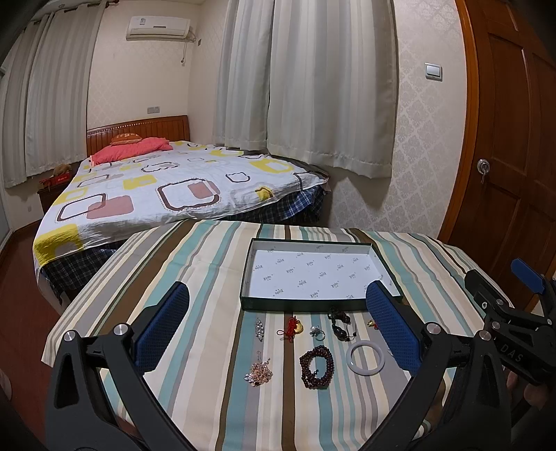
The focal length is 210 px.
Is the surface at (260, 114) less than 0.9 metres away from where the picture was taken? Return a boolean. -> false
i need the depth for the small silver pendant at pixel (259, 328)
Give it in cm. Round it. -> 34 centimetres, roughly.
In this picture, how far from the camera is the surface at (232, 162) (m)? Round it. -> Depth: 1.29 metres.
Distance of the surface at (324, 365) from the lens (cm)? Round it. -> I'd say 28 centimetres.
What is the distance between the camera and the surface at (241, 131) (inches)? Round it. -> It's roughly 59 inches from the lens.
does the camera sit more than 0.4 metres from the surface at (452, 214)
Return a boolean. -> true
